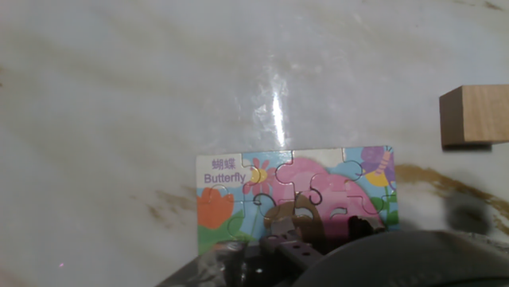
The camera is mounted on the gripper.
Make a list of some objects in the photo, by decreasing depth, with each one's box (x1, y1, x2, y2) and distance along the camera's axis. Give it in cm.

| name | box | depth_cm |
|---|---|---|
| butterfly jigsaw puzzle | [196, 146, 399, 254] | 22.1 |
| wooden block | [440, 85, 509, 147] | 19.0 |

